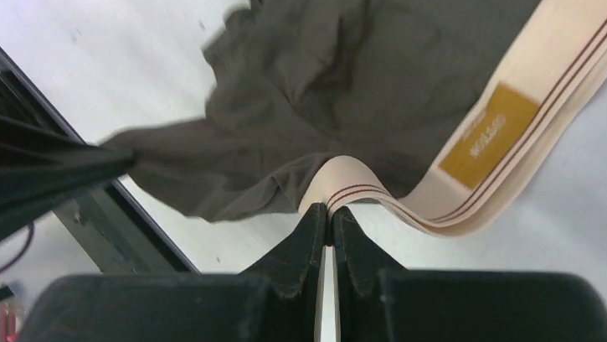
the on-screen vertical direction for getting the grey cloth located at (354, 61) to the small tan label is down
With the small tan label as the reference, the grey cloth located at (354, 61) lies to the left in the picture.
